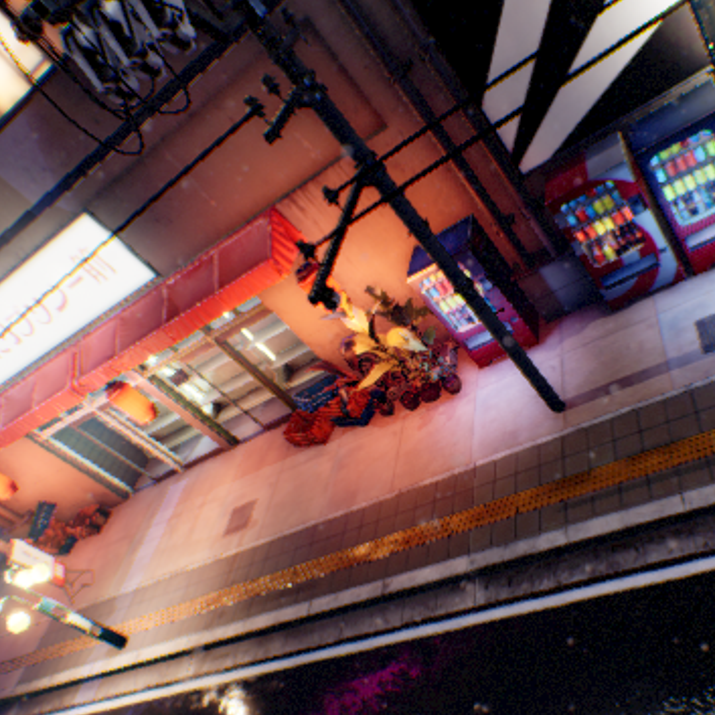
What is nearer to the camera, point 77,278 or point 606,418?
point 606,418

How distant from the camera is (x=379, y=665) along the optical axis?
317 inches

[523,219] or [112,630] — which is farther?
[112,630]

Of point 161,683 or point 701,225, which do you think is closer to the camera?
point 701,225

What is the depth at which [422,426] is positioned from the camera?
34.7ft

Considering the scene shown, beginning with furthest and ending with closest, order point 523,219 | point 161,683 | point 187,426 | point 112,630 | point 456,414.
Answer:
1. point 187,426
2. point 112,630
3. point 161,683
4. point 456,414
5. point 523,219

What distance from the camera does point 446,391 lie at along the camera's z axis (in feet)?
35.3

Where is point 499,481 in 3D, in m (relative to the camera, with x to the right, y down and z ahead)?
(1.95, 1.68, 8.50)

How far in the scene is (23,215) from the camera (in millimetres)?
11440

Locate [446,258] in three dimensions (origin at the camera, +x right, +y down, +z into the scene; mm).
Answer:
(1056, -1117, 7392)

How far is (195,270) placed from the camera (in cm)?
1114

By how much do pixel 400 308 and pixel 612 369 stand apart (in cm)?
353

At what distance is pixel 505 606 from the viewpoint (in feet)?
24.0

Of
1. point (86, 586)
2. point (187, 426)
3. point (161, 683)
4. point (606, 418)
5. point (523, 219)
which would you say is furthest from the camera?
point (187, 426)

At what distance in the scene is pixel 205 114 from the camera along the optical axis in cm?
988

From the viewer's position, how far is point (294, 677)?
895cm

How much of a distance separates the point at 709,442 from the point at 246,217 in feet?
25.3

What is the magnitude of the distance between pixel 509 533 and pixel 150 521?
986 centimetres

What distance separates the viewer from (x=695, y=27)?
7.25 metres

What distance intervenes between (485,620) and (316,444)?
5.68 m

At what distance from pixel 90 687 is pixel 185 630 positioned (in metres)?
2.75

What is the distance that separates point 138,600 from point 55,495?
17.8ft

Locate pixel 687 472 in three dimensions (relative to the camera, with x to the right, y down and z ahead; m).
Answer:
(3.63, 1.27, 6.59)
